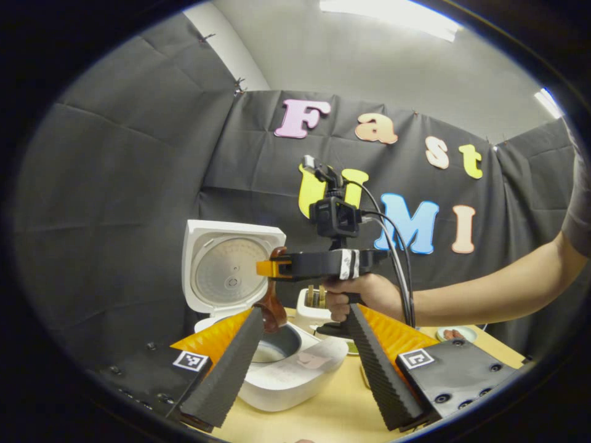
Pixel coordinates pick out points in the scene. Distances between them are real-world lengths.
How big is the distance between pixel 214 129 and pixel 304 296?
110.3cm

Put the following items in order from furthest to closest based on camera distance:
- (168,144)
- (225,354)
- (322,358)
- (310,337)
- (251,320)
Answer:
(168,144) > (310,337) > (322,358) > (251,320) > (225,354)

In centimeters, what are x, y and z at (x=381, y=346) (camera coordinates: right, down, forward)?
(4.7, 7.9, 8.0)

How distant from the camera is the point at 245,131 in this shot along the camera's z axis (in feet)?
3.401

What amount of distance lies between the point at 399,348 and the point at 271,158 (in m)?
1.062

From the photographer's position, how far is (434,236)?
34.20 inches

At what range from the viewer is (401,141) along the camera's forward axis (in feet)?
3.085

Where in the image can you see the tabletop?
(332, 412)

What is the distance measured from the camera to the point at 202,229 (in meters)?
0.331

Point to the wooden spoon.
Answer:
(274, 301)

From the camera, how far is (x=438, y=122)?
900mm

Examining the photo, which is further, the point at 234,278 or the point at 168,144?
the point at 168,144

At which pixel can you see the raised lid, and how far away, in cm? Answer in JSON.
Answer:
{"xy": [230, 270], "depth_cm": 44.1}

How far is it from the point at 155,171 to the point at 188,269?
0.601 meters

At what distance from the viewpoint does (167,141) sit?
67.1cm

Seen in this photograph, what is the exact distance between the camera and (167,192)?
0.742 meters

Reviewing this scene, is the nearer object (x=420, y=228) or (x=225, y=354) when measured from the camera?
(x=225, y=354)

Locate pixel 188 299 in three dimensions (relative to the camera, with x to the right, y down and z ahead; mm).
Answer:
(-240, 194, 357)

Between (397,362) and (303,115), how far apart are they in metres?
1.241

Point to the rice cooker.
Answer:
(283, 368)

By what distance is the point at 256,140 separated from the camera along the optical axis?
102.7 cm
